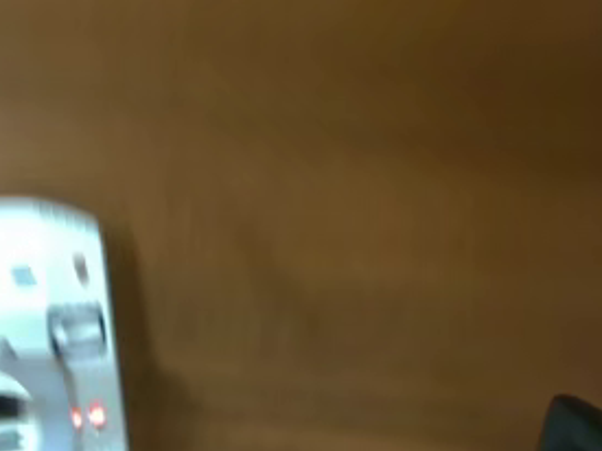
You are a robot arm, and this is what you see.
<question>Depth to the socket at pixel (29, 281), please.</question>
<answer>0.260 metres</answer>
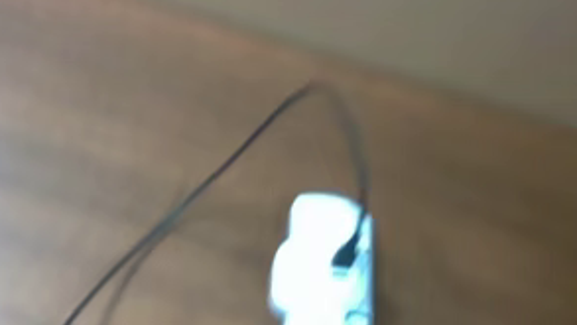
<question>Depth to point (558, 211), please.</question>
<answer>0.582 metres</answer>
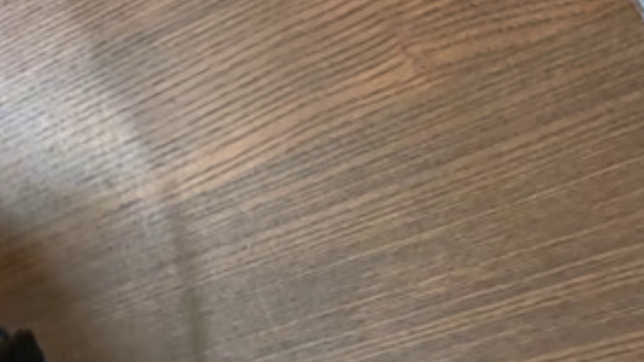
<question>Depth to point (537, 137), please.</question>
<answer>0.208 metres</answer>
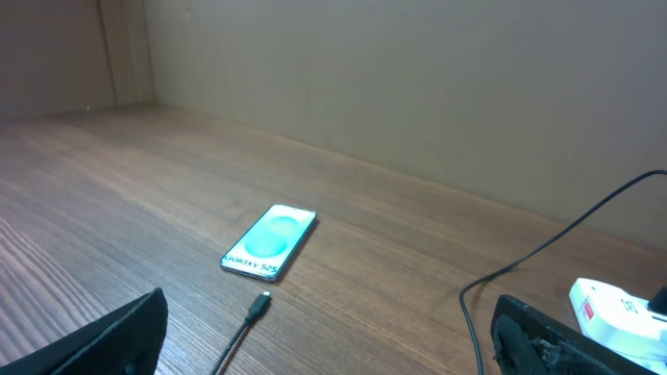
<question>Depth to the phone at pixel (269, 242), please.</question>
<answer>0.406 metres</answer>
